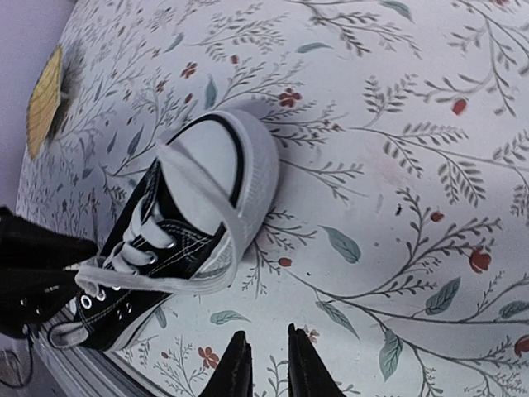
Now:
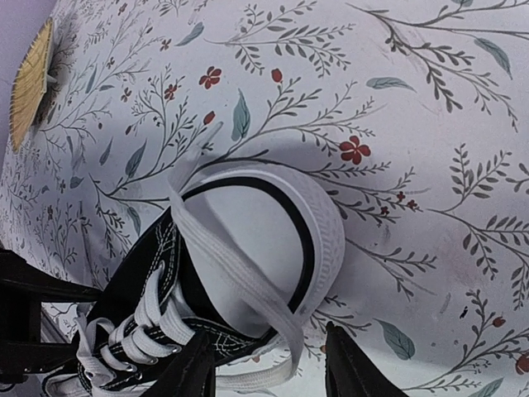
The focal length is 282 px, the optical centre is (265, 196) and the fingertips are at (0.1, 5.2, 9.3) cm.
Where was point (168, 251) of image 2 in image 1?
[151, 182]
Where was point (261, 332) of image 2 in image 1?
[215, 230]
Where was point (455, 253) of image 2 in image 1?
[379, 158]
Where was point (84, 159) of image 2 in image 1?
[94, 152]
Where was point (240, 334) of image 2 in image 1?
[198, 231]
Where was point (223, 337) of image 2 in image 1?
[186, 237]
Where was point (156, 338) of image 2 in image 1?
[138, 246]
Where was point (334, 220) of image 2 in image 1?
[266, 140]
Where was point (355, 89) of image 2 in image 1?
[289, 57]
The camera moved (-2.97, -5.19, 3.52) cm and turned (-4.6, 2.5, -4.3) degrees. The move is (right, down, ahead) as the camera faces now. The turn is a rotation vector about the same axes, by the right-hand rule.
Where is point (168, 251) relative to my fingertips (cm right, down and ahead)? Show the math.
In image 1: (151, 182)
Lens distortion: small
Without the rotation = (151, 182) rotated by (4.6, -2.5, 4.3) degrees = (138, 149)
Parallax in y = 149 - 251 = -102 px
Pixels from centre = 149 - 196 = -47 px
Depth = (focal length * move down - pixels from centre * move ahead) / parallax = (282 * (-5.19) - (-47) * 3.52) / (-102) = (-1463.58 - (-165.44)) / (-102) = -1298.14 / (-102) = 12.7 cm
Right of the camera: about -4.6 cm
Down from the camera: about 2.6 cm
Offset = (right, down, depth) - fingertips = (-4.6, 2.6, 12.7) - (0.1, 5.2, 9.3) = (-4.7, -2.6, 3.4) cm
Between the fingers? no
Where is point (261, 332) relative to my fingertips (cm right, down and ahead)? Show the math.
In image 1: (215, 230)
Lens distortion: too large to triangulate
Estimated depth: about 10.3 cm
Right of the camera: about -0.2 cm
Down from the camera: about 5.4 cm
Offset = (right, down, depth) - fingertips = (-0.2, 5.4, 10.3) - (0.1, 5.2, 9.3) = (-0.3, 0.2, 1.0) cm
Between the fingers? maybe
